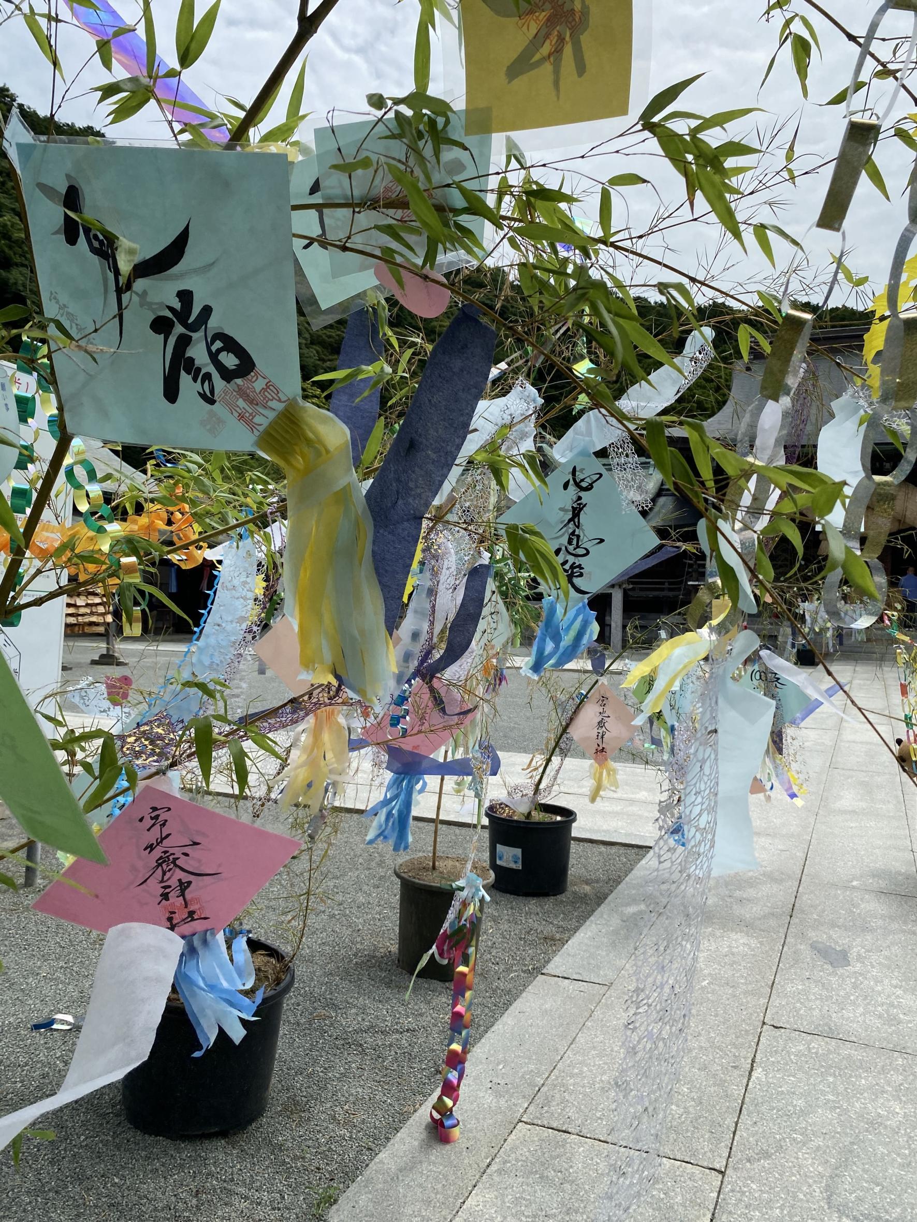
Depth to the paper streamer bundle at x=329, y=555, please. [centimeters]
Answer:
Its depth is about 78.8 cm.
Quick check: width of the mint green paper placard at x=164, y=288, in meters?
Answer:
Somewhere near 0.140 m.
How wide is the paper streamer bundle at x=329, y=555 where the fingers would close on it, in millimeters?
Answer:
50 mm
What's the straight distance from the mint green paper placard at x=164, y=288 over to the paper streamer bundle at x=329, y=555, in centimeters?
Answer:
Best guess: 17.3 cm.
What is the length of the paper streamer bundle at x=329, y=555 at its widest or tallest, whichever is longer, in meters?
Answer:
Looks like 0.173 m.
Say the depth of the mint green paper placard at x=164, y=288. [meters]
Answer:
Depth: 0.727 m.
